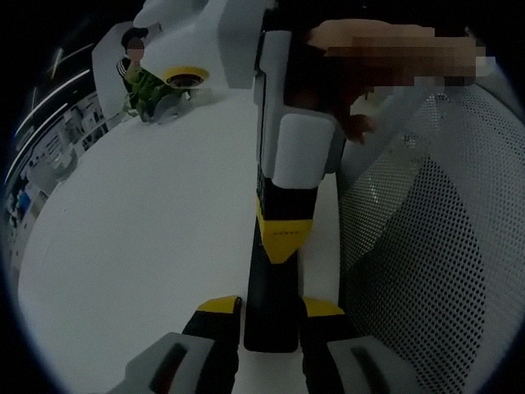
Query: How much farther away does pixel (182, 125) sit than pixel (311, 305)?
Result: 29.1 centimeters
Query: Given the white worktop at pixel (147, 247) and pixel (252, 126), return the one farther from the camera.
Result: pixel (252, 126)
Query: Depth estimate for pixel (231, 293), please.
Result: 13.1 centimeters
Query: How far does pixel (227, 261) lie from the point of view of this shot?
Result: 15.0 centimeters
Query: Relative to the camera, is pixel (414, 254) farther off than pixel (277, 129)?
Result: yes
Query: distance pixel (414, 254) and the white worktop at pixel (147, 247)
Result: 25.9 centimeters
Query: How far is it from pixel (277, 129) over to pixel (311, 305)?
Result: 9.5 centimeters
